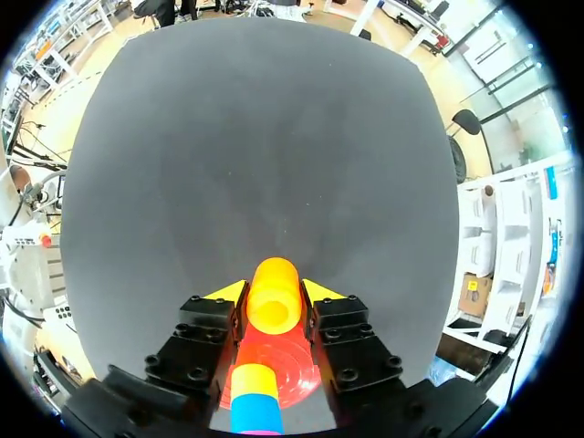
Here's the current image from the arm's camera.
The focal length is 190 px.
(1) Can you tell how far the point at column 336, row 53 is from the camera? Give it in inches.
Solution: 8.9 in.
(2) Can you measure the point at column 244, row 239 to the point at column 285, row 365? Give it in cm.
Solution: Somewhere around 14.3 cm.
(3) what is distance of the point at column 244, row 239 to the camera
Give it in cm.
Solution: It's roughly 18.5 cm from the lens.
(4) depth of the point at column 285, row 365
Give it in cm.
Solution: Its depth is about 15.5 cm.
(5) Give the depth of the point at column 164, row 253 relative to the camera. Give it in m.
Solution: 0.172 m.
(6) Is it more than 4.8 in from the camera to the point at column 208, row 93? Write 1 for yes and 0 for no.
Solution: 1
